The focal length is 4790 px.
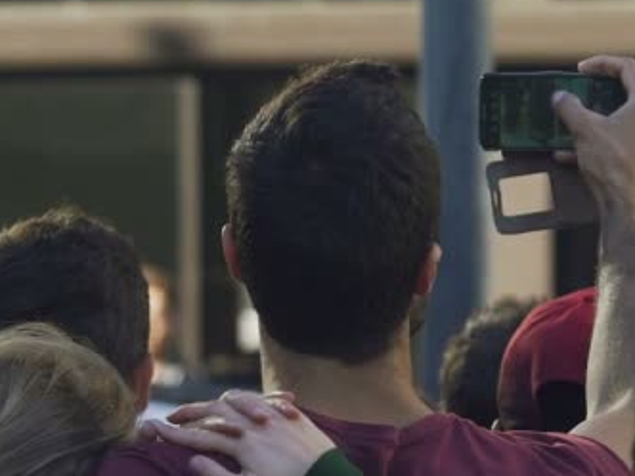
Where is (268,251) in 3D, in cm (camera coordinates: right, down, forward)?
(-5, 2, 538)

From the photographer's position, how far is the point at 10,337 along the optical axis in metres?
5.87

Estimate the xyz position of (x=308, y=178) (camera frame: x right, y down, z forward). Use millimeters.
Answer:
(-10, -66, 5371)

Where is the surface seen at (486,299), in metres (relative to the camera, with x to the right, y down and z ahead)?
(0.31, 0.11, 8.73)

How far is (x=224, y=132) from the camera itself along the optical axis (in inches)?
907

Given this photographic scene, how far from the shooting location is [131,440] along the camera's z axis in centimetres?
557

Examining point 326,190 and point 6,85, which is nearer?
point 326,190

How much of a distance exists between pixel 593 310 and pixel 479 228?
161cm

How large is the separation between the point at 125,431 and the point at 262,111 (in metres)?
0.41

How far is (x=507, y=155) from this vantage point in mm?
5800

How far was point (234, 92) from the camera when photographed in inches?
891

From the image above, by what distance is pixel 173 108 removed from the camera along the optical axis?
23127 mm

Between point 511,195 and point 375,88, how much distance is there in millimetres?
864

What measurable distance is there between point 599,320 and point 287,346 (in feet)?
1.89

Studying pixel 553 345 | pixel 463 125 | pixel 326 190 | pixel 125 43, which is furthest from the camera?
pixel 125 43

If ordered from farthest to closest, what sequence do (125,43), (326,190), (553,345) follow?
(125,43) → (553,345) → (326,190)

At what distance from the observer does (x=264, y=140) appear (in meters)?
5.46

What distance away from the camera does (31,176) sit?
24.2 m

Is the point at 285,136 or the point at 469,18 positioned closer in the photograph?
the point at 285,136

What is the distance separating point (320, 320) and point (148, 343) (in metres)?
1.57

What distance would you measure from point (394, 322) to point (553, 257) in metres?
15.6

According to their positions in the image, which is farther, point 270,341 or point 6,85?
point 6,85

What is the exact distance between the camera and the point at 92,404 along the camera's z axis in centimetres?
563
